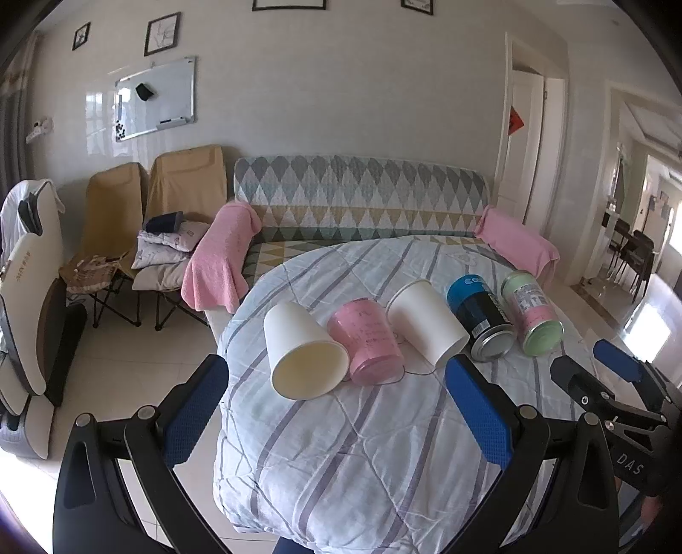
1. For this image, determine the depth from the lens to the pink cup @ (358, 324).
24.3 cm
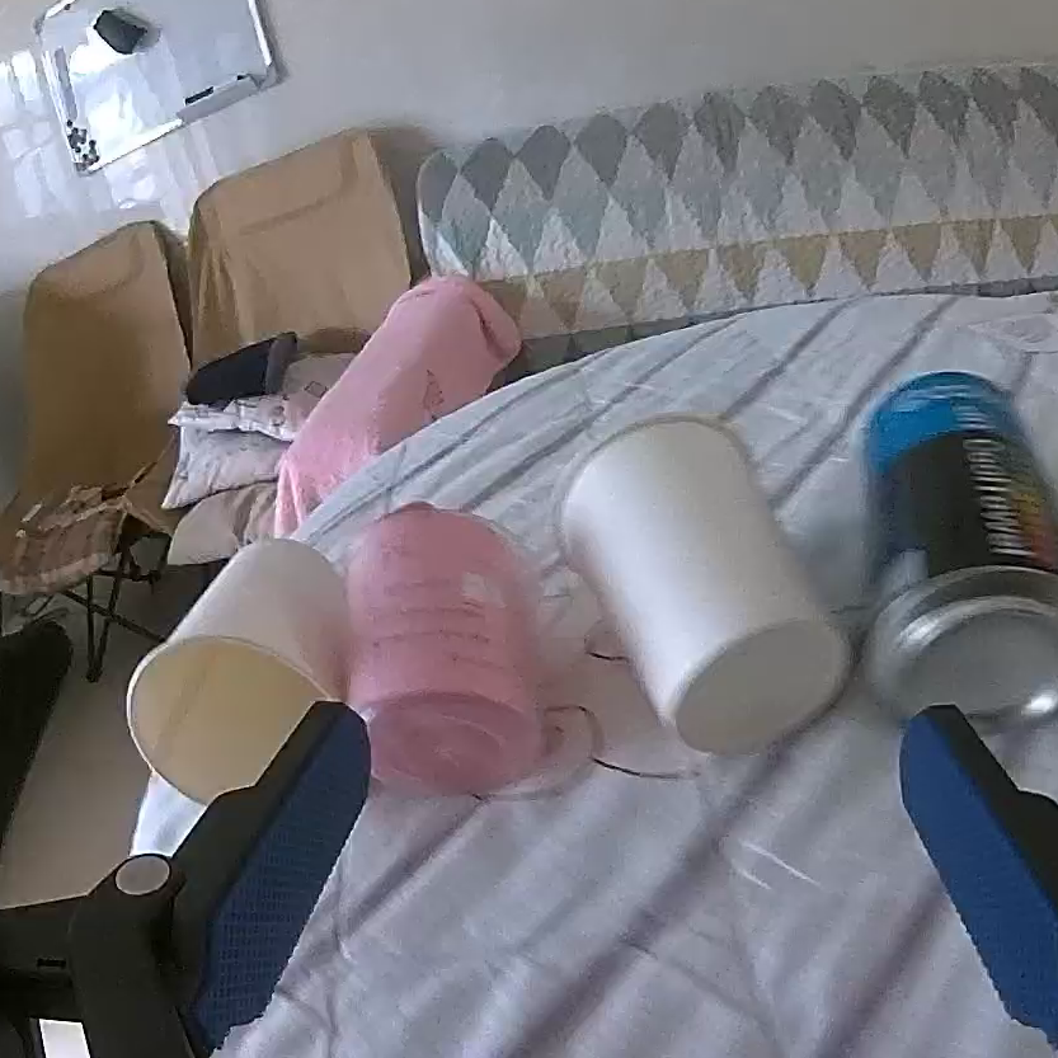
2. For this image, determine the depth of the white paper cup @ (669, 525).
21.5 cm
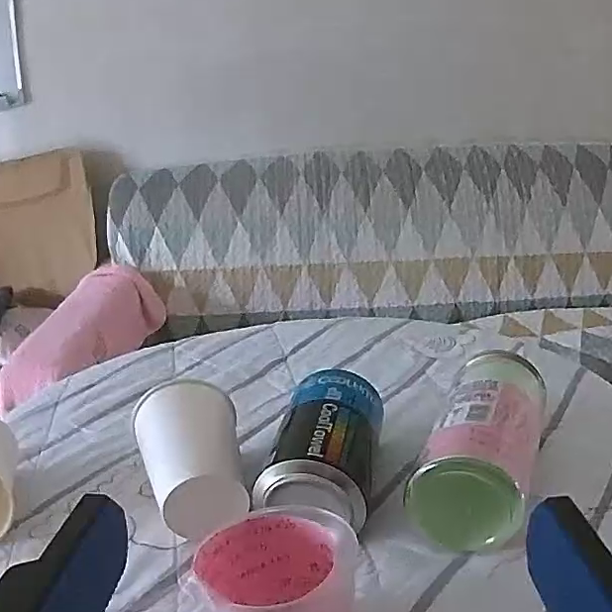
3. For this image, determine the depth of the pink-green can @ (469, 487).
29.8 cm
